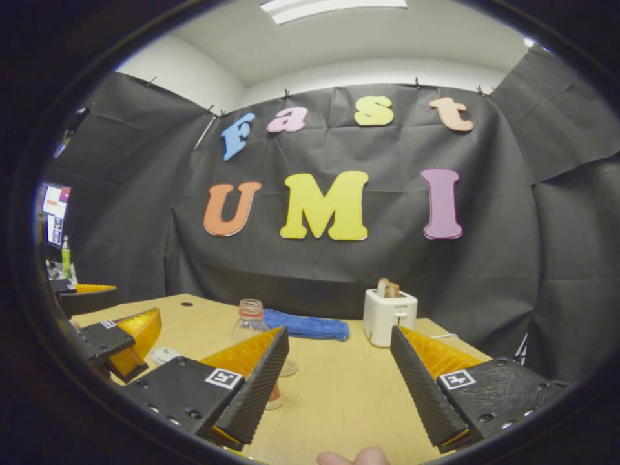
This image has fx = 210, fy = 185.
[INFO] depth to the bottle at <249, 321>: 233 mm
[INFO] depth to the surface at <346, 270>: 755 mm
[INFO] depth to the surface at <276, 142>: 1064 mm
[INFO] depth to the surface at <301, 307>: 805 mm
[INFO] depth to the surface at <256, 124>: 1196 mm
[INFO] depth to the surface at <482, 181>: 604 mm
